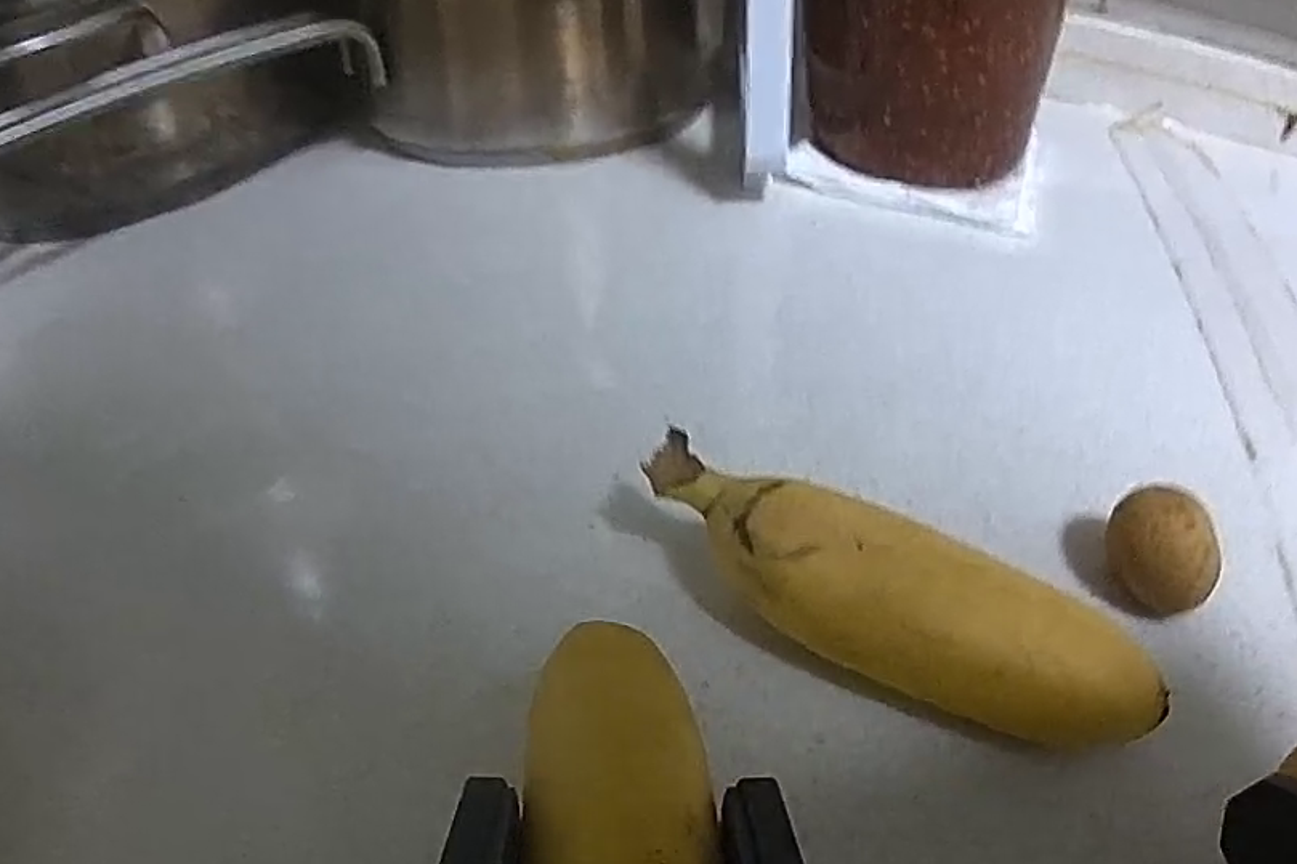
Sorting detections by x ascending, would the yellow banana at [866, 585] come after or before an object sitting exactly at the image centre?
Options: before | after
after

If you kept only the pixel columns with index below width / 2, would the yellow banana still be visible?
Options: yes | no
no

